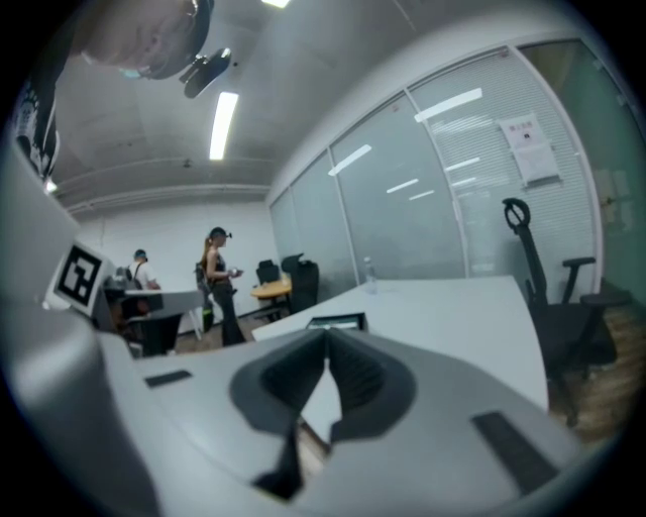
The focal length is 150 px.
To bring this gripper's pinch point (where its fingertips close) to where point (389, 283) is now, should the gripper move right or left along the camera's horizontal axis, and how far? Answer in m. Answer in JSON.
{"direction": "right", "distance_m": 0.464}

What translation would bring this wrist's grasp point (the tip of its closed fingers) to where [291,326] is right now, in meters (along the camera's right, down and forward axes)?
(-0.169, 0.294, 0.588)

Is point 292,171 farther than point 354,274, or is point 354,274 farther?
point 292,171

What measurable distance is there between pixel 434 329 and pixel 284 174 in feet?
10.316

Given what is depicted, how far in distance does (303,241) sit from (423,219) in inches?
72.51

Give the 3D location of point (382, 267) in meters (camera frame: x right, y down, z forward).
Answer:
(0.549, 0.115, 1.476)

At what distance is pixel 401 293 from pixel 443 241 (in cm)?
59.6

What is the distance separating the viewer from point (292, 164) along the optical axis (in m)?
2.438

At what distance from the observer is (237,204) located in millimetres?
3191

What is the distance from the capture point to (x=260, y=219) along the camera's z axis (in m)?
3.466

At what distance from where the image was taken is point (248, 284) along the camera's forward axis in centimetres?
315.2

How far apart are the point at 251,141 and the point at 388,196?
2.777 m

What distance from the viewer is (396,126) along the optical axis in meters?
1.065

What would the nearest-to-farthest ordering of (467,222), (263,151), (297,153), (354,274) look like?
(467,222), (354,274), (297,153), (263,151)

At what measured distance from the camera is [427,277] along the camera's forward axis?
1.141 m

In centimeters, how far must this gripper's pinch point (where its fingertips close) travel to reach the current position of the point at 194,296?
15.7

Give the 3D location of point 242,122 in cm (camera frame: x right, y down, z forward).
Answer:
(-138.4, -217.9, 183.0)

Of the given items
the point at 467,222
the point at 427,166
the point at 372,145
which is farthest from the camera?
the point at 372,145

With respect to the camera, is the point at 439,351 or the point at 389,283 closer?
the point at 439,351

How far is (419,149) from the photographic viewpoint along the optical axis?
3.231ft

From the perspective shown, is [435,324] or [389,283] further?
[389,283]

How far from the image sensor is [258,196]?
3.497 metres

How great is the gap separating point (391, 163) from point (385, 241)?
73.6 centimetres

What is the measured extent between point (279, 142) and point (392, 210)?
9.032 ft

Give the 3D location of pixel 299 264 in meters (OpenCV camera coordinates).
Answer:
(-0.215, 0.065, 1.157)

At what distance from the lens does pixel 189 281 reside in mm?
2456

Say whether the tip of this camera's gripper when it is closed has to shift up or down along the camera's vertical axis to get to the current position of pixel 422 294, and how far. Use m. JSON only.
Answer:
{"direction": "down", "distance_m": 0.152}
